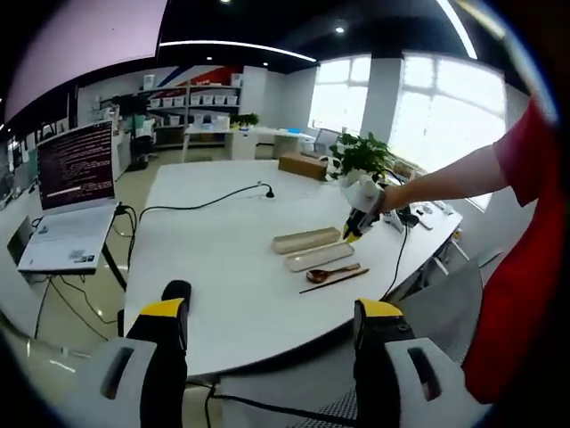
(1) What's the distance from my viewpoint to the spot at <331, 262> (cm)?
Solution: Somewhere near 52.1cm.
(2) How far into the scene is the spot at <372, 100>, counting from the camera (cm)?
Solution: Roughly 256.1cm.
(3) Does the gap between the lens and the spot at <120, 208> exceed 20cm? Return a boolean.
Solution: True
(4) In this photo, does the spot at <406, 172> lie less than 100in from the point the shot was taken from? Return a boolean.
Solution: True
